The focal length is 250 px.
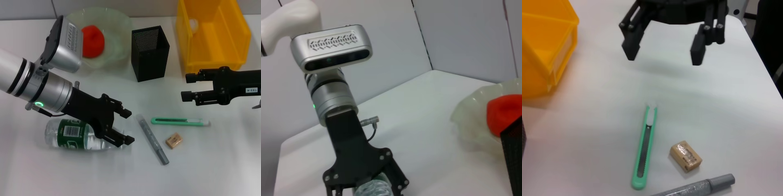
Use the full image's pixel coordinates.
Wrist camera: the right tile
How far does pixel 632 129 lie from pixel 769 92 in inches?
10.23

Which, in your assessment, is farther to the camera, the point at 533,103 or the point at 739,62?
the point at 739,62

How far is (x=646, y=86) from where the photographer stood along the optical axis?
391 millimetres

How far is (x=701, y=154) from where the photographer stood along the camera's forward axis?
1.019ft

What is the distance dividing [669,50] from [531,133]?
0.295 meters

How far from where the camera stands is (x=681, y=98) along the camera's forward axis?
1.265ft

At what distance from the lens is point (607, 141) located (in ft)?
0.984

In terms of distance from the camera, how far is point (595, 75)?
1.281ft

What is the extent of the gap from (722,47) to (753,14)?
2.054 meters

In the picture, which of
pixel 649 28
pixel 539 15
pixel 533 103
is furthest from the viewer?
pixel 649 28

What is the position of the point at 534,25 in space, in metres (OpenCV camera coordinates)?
(-0.175, -0.108, 0.375)

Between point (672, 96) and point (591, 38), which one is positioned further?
point (591, 38)

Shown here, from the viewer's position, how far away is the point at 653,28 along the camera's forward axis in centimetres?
54.5

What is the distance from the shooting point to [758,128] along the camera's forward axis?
1.195 feet

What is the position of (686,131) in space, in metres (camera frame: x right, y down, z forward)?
(0.046, 0.045, 0.335)

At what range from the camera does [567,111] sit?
0.325 meters

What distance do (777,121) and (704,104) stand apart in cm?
11.2
